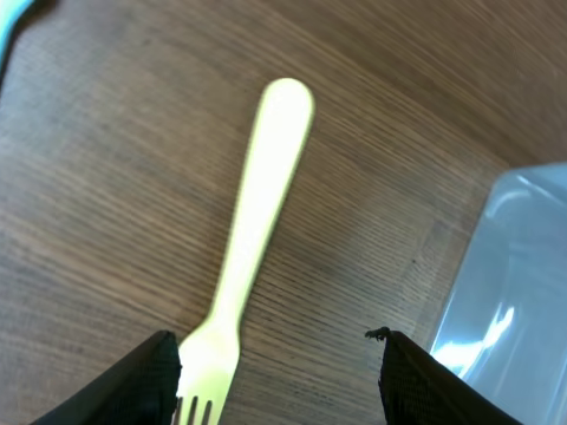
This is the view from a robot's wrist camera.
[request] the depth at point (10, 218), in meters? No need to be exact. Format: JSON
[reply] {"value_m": 0.14}
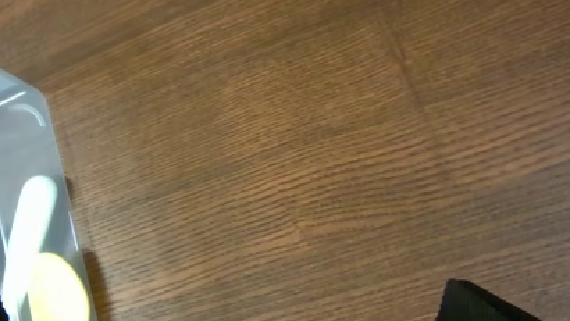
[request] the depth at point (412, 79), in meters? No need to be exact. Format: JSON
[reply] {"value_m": 0.23}
